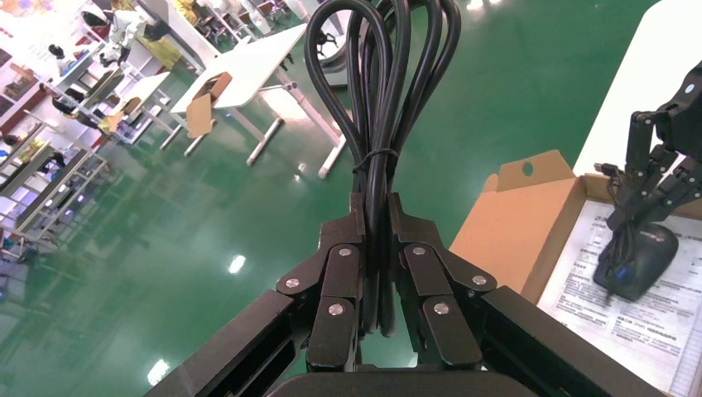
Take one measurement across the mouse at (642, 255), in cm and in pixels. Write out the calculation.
Real span ≈ 10.4 cm
Endpoints: (608, 290), (669, 229)
Apparent span = √((669 - 608)² + (290 - 229)²) = 86 px
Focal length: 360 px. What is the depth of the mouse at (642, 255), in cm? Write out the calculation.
Distance = focal length × real span / apparent span = 360 × 10.4 / 86 = 43.5 cm
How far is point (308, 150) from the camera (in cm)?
265.1
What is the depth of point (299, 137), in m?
2.832
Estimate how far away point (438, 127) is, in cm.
184.6
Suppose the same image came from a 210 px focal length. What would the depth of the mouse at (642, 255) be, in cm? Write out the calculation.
Distance = focal length × real span / apparent span = 210 × 10.4 / 86 = 25.4 cm
